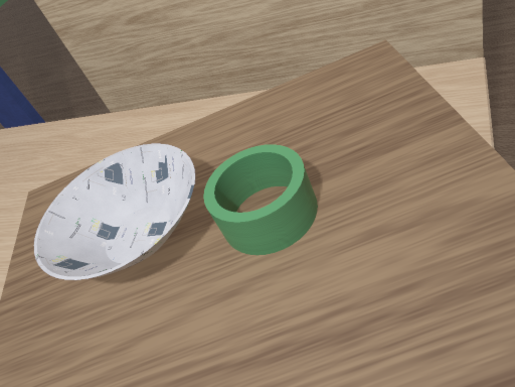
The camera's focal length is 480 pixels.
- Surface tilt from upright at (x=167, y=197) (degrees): 48
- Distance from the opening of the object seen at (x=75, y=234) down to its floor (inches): 1.9
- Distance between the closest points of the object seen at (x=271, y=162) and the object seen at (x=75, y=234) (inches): 0.4
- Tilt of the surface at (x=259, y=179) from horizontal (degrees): 90
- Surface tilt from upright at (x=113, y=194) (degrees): 46
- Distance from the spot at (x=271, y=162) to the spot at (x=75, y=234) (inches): 8.7
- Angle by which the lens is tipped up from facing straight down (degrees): 49
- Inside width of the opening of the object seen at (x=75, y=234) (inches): 6.7
